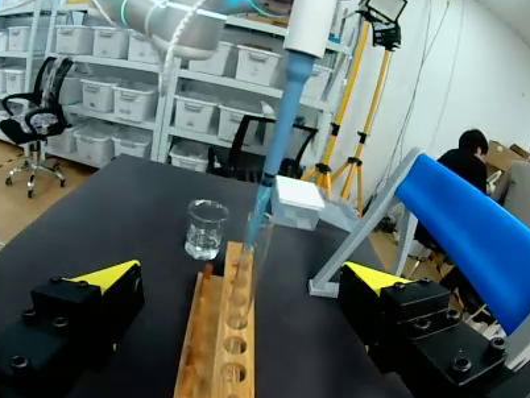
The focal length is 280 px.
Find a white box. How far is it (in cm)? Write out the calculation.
Location: (256, 63)
Opposite edges: (238, 61), (275, 70)
Apparent span = √((275 − 238)² + (70 − 61)²) = 38 px
Real span ≈ 25.2 cm
Distance from the camera = focal length × real span ÷ apparent span = 280 × 25.2 ÷ 38 = 185.7 cm
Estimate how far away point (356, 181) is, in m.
2.446
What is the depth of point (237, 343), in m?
0.223
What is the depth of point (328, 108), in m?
1.843
